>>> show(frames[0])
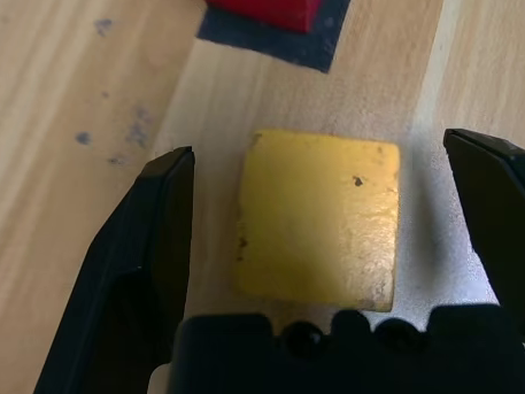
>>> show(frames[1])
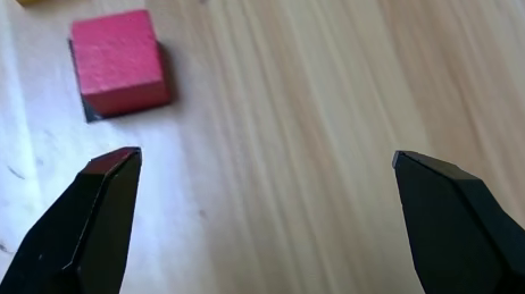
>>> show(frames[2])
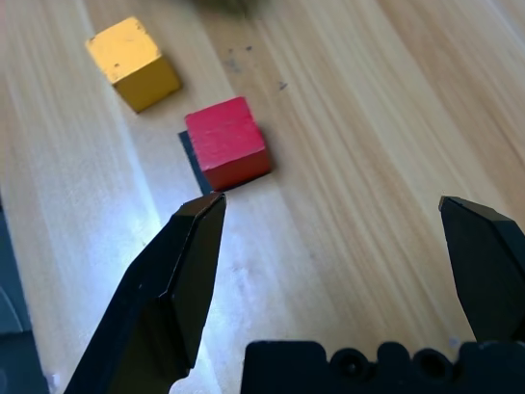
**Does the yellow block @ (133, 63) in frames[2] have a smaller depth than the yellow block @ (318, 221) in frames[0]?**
nope

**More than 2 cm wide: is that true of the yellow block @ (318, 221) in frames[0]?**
yep

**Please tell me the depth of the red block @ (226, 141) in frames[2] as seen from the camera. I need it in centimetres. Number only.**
22.7

